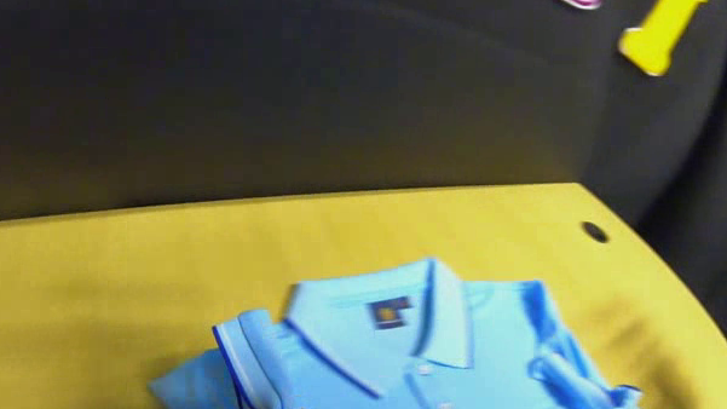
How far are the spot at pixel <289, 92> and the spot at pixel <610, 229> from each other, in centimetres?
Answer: 62.1 centimetres
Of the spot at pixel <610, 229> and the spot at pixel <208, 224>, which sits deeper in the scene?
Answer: the spot at pixel <610, 229>
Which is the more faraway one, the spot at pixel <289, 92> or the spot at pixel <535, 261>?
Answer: the spot at pixel <535, 261>
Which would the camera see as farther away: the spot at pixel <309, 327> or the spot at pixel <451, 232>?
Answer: the spot at pixel <451, 232>
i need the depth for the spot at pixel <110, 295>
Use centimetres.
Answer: 25.7 centimetres
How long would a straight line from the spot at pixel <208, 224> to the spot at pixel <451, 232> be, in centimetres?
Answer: 27.2 centimetres
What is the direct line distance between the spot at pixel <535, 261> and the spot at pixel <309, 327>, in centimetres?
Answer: 31.2 centimetres
